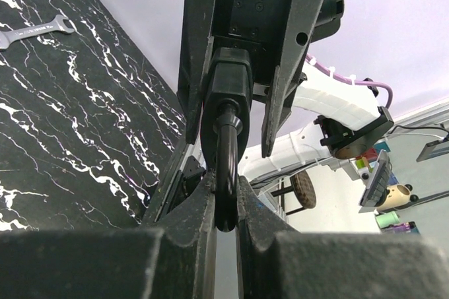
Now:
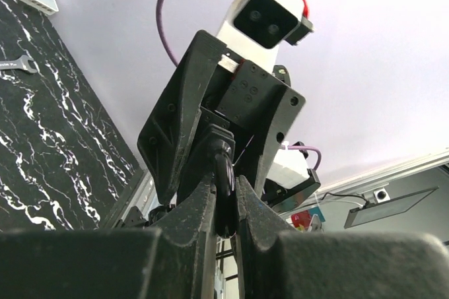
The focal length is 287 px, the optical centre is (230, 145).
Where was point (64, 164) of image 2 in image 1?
[117, 122]
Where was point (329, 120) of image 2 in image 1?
[401, 39]
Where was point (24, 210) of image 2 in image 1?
[88, 171]
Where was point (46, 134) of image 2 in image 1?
[95, 95]
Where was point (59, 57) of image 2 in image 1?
[93, 10]
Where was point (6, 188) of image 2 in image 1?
[68, 153]
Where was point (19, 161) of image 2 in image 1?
[75, 125]
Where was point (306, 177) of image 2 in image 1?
[377, 115]
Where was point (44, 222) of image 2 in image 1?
[108, 181]
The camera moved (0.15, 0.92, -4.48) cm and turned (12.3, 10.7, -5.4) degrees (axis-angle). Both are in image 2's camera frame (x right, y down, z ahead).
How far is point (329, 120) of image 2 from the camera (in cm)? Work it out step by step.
In image 1: (401, 39)
Lens distortion: small
Without the rotation = (401, 39) rotated by (-12.3, -10.7, 5.4) degrees = (334, 123)
Parallax in x = 334 - 329 = 5 px, too small to triangulate
Estimated depth: about 82.1 cm
